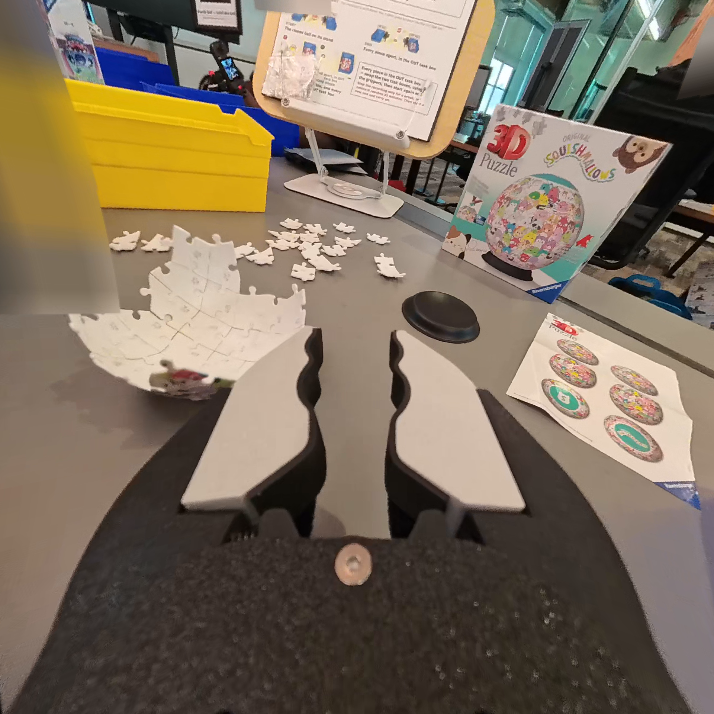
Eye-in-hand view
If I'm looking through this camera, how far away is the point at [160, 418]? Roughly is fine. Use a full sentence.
The point at [160, 418] has a depth from the camera of 19 centimetres.

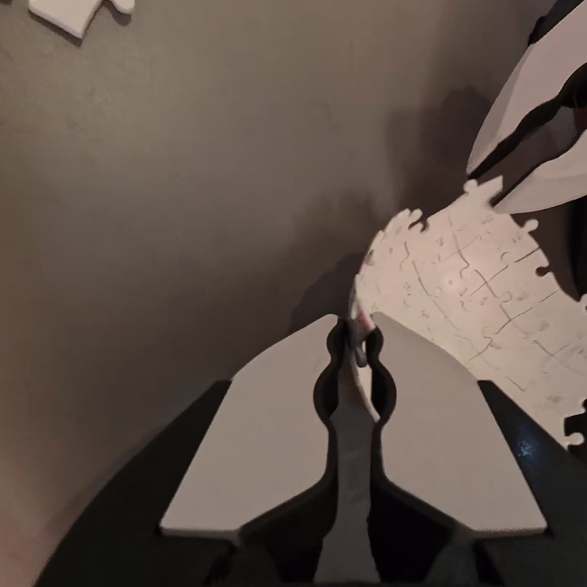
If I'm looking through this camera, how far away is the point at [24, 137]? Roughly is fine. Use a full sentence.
The point at [24, 137] has a depth from the camera of 13 centimetres.

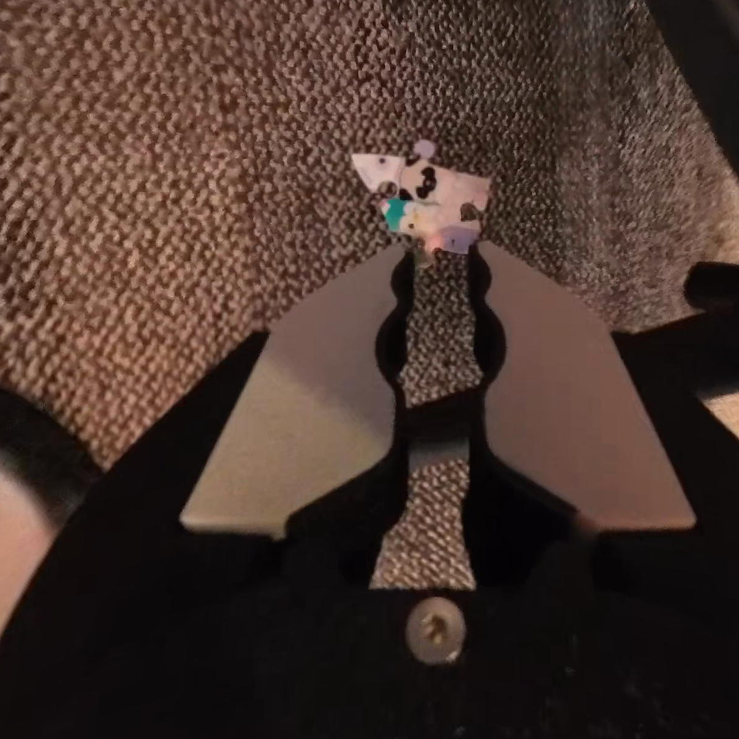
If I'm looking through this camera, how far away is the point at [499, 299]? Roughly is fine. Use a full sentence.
The point at [499, 299] has a depth from the camera of 10 centimetres.

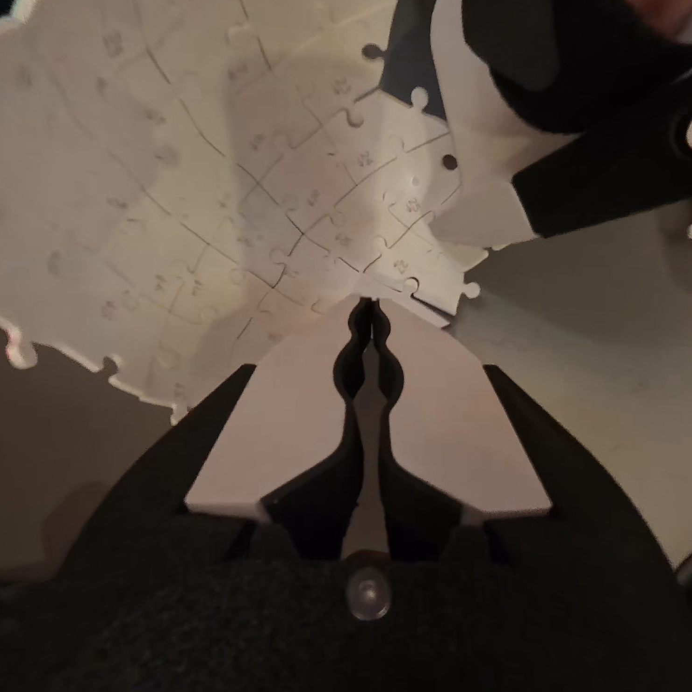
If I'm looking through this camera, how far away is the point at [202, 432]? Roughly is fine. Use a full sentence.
The point at [202, 432] has a depth from the camera of 8 centimetres.

